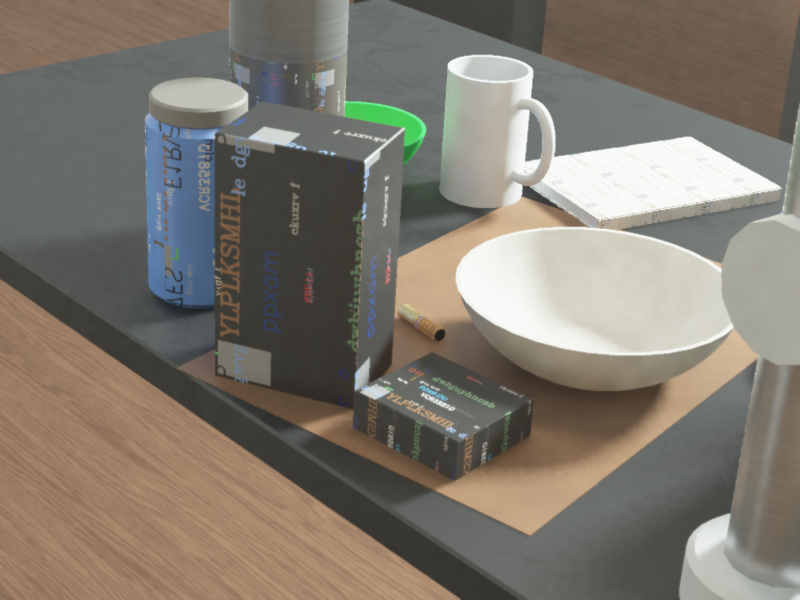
<question>If I'm looking through this camera, how far away is the mug at (490, 132)? Measure in meters. Answer in JSON.</question>
<answer>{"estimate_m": 1.27}</answer>
<question>is the book at (650, 184) more distant from the lens than the jar at (185, 185)
Answer in JSON.</question>
<answer>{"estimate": true}</answer>
<question>What's the distance from my viewpoint to the box at (443, 415)? Measure in meters. Answer in JSON.</question>
<answer>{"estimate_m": 0.94}</answer>
<question>What's the depth of the spot at pixel (341, 72) in this frame? Measure in meters. Answer in JSON.</question>
<answer>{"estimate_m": 1.16}</answer>
<question>Which one's further back, the spot at pixel (225, 449) or the spot at pixel (399, 417)? Answer in JSON.</question>
<answer>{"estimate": "spot at pixel (225, 449)"}</answer>
<question>Which is nearer in depth, the spot at pixel (590, 175) or the spot at pixel (178, 267)? Answer in JSON.</question>
<answer>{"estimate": "spot at pixel (178, 267)"}</answer>
